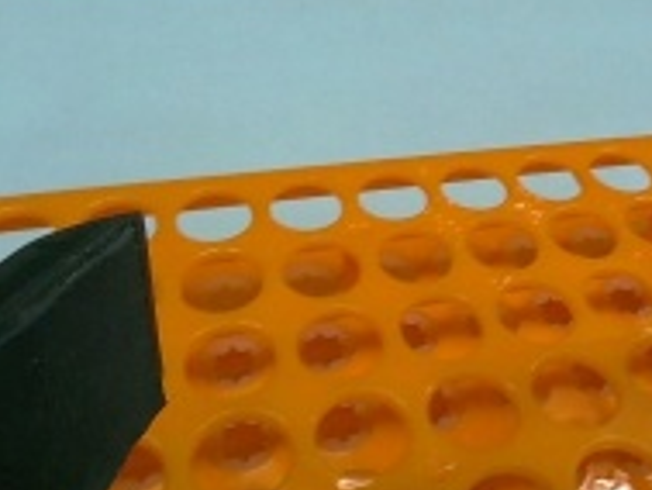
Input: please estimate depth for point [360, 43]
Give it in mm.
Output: ~351 millimetres
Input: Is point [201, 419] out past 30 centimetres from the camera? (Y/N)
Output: N
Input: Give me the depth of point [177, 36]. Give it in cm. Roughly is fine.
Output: ~35 centimetres
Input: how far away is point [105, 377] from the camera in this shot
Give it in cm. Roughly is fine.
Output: ~8 centimetres
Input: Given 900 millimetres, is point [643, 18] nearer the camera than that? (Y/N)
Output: Y
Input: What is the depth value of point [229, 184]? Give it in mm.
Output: ~198 millimetres
